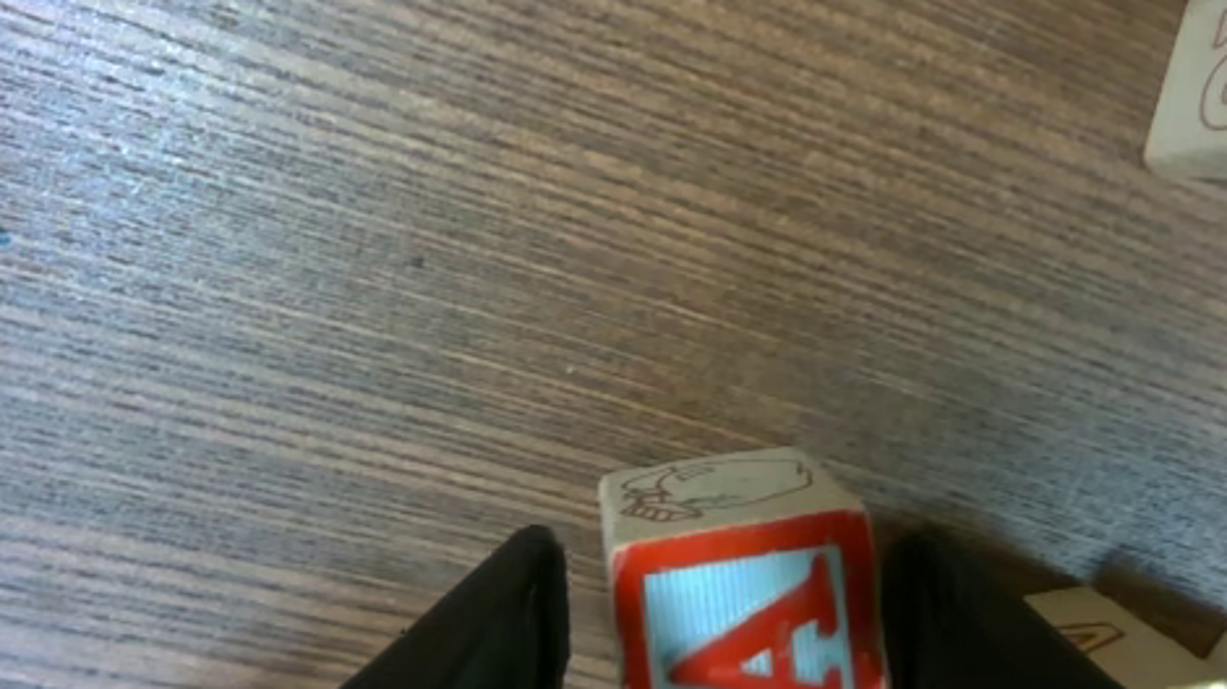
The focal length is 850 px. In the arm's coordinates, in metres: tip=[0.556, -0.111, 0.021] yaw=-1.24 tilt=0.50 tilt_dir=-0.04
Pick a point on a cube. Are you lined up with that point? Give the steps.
Cube: at (745, 614)
Going straight down, the gripper lands at: (733, 570)
Error right in the picture ≈ 0.001 m
Error up in the picture ≈ -0.003 m
Picture right, in the arm's axes = (cos(yaw), sin(yaw)) = (cos(-1.24), sin(-1.24)) = (0.325, -0.946)
Picture up, in the arm's axes = (-sin(yaw), cos(yaw)) = (0.946, 0.325)
Move = error right · picture right + error up · picture up = 0.001 · (0.325, -0.946) + (-0.003) · (0.946, 0.325) = (-0.003, -0.002) m
New position = tip + move = (0.556, -0.111) + (-0.003, -0.002) = (0.553, -0.113) m
Distance to move = √((-0.003)² + (-0.002)²) = 0.004 m
Lined up (within 0.02 m)? 0.004 < 0.02, so yes
